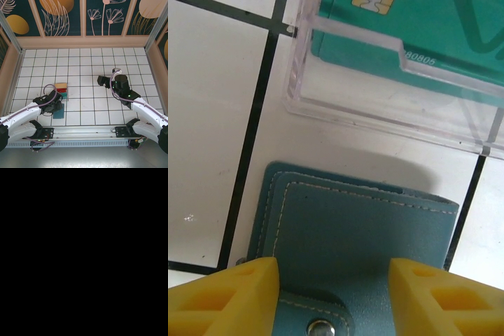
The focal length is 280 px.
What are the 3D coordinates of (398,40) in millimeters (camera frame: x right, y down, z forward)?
(19, -39, 85)

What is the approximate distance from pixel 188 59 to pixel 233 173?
0.04 meters

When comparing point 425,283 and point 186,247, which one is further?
point 186,247

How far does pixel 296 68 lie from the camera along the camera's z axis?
4.05 inches

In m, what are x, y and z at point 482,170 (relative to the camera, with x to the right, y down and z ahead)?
(0.066, 0.001, 0.125)

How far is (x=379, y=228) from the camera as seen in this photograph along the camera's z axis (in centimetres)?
9.5

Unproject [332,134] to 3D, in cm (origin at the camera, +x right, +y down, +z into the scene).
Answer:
(-0.2, -1.3, 11.1)

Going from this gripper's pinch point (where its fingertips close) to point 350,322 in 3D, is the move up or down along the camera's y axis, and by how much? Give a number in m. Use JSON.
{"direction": "down", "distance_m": 0.018}

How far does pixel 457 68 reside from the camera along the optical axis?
0.311 feet

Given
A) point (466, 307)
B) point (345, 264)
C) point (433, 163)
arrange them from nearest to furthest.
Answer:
point (466, 307)
point (345, 264)
point (433, 163)

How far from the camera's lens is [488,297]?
0.07 metres

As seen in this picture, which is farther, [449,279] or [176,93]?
[176,93]

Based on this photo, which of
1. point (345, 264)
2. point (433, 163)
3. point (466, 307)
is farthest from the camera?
point (433, 163)

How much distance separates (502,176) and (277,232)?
104 millimetres

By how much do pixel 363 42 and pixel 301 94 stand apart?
1.19 inches

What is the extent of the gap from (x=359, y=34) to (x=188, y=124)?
6.8cm

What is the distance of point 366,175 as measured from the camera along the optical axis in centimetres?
11.6

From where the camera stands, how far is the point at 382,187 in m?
0.11

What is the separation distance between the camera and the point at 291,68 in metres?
0.10

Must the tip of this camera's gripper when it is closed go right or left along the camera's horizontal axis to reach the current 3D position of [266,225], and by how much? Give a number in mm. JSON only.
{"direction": "left", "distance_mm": 24}

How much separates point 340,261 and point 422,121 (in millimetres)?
65

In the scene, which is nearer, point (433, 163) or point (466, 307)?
point (466, 307)

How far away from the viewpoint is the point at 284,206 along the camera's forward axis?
0.09 metres

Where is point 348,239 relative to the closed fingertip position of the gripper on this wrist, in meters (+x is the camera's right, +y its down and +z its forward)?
(0.005, -0.011, 0.001)

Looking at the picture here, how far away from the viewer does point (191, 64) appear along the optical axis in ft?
0.32

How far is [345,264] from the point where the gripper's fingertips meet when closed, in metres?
0.005
